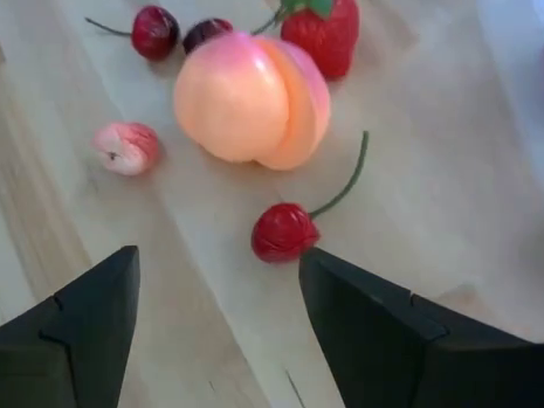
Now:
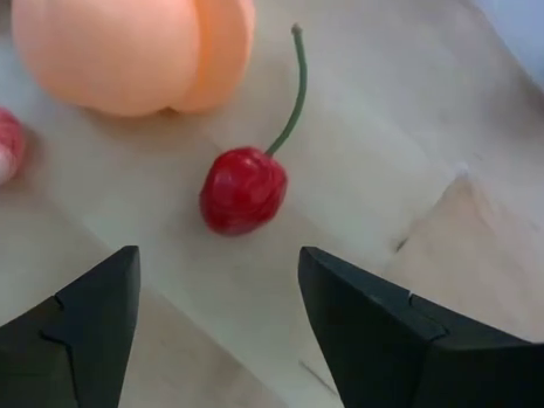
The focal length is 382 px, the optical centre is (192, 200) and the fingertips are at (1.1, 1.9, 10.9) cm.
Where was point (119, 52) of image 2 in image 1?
[232, 120]
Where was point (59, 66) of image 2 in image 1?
[193, 118]
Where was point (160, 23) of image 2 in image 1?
[262, 110]
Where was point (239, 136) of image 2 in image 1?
[299, 195]
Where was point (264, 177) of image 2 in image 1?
[299, 228]
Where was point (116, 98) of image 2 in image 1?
[220, 147]
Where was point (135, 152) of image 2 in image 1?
[224, 183]
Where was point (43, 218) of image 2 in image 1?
[151, 206]
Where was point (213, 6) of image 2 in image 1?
[300, 107]
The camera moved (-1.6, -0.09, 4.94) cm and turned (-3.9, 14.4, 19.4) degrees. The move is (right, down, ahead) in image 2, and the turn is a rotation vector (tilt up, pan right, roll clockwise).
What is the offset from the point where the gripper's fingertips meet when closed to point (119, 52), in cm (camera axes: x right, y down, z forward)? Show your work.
Same point in image 1: (232, 120)
Lens distortion: small
Without the rotation = (232, 120) rotated by (3.9, -14.4, -19.4) degrees = (103, 99)
Disparity in y = 99 - 52 = 47 px
Pixels from centre = 99 - 200 = -101 px
Depth = (focal length * move down - pixels from centre * move ahead) / disparity = (382 * (-0.09) - (-101) * 4.94) / 47 = (-34.38 - (-498.94)) / 47 = 464.56 / 47 = 9.9 cm
Right of the camera = (x - centre x) * depth / focal length = (119 - 192) * 9.9 / 382 = -1.9 cm
Down from the camera = (y - centre y) * depth / focal length = (52 - 200) * 9.9 / 382 = -3.8 cm
Offset = (right, down, depth) - fingertips = (-1.9, -3.8, 9.9) - (1.1, 1.9, 10.9) = (-3.0, -5.7, -1.0) cm
Would the fingertips close on that exact spot? no
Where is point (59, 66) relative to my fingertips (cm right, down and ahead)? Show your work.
Same point in image 1: (193, 118)
Lens distortion: small
Without the rotation = (193, 118) rotated by (3.9, -14.4, -19.4) degrees = (62, 108)
Disparity in y = 108 - 66 = 42 px
Pixels from centre = 108 - 200 = -92 px
Depth = (focal length * move down - pixels from centre * move ahead) / disparity = (382 * (-0.09) - (-92) * 4.94) / 42 = (-34.38 - (-454.48)) / 42 = 420.1 / 42 = 10.0 cm
Right of the camera = (x - centre x) * depth / focal length = (59 - 192) * 10.0 / 382 = -3.5 cm
Down from the camera = (y - centre y) * depth / focal length = (66 - 200) * 10.0 / 382 = -3.5 cm
Offset = (right, down, depth) - fingertips = (-3.5, -3.5, 10.0) - (1.1, 1.9, 10.9) = (-4.6, -5.4, -0.9) cm
Would the fingertips close on that exact spot? no
